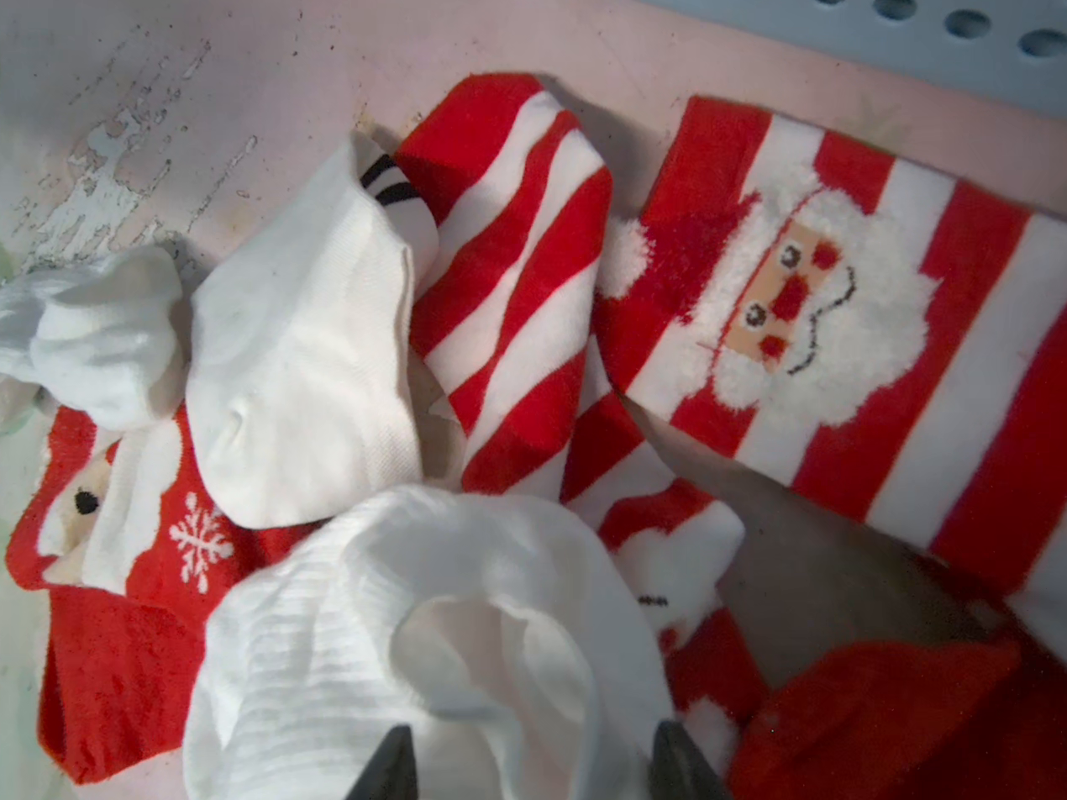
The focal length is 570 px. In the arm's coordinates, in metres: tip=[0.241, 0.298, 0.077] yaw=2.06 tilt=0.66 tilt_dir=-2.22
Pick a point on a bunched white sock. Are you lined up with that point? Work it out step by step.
Bunched white sock: pixel (404, 642)
Where the gripper would land, going straight down: (522, 746)
Offset right in the image ≈ -0.020 m
Offset up in the image ≈ 0.015 m
Image right, in the arm's axes = (cos(yaw), sin(yaw)) = (cos(2.06), sin(2.06)) = (-0.470, 0.883)
Image up, in the arm's axes = (-sin(yaw), cos(yaw)) = (-0.883, -0.470)
Move = offset right · image right + offset up · image up = -0.020 · (-0.470, 0.883) + 0.015 · (-0.883, -0.470) = (-0.004, -0.025) m
New position = tip + move = (0.241, 0.298) + (-0.004, -0.025) = (0.237, 0.273) m
Length of the move = √((-0.004)² + (-0.025)²) = 0.025 m
Lined up (within 0.02 m)? 0.025 ≥ 0.02, so no
